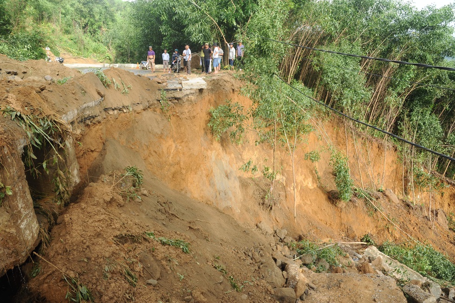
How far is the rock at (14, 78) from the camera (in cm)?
531.4
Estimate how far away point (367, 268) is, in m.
7.793
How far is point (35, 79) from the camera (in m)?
5.256
